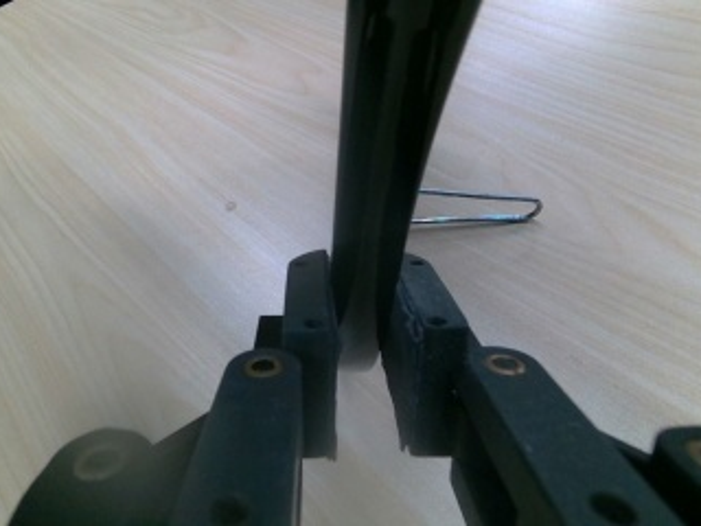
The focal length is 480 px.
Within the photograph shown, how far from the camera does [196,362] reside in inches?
7.21

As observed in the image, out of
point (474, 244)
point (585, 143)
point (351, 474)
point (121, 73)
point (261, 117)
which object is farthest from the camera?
point (121, 73)

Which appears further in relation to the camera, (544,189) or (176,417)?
(544,189)

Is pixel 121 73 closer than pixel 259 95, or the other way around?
pixel 259 95

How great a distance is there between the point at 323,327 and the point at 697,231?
18.5 cm

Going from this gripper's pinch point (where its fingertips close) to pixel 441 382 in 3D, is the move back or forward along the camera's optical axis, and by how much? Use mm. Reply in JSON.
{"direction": "back", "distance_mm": 34}

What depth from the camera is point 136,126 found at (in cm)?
28.4

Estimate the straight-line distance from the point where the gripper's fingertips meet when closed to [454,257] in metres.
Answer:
0.10

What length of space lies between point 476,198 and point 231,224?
11.4cm

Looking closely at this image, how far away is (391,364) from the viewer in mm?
92

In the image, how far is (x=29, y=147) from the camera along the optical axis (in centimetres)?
28.5

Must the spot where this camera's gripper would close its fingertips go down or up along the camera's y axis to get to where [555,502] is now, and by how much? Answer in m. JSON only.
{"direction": "down", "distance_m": 0.017}

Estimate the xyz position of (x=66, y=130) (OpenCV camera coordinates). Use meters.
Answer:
(-0.182, -0.085, 0.290)

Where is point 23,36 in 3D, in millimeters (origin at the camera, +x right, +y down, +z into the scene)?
(-279, -194, 381)

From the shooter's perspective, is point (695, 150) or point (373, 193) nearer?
point (373, 193)

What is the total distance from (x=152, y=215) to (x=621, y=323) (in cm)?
21.0

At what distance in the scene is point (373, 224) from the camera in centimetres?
7.3

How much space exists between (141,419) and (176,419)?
0.046ft

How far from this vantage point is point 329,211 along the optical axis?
223 millimetres

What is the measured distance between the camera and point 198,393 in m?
0.18

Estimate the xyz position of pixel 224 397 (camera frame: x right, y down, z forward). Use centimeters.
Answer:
(-1.7, 1.8, 6.3)

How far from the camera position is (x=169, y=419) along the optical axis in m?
0.17

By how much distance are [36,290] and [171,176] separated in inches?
3.46

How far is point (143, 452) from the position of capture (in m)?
0.06

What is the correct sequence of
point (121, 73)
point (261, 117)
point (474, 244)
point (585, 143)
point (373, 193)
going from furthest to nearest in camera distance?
point (121, 73) → point (261, 117) → point (585, 143) → point (474, 244) → point (373, 193)

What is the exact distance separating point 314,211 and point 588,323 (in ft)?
0.40

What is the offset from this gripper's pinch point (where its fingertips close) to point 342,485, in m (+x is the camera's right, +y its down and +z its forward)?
(-0.002, 0.065, 0.040)
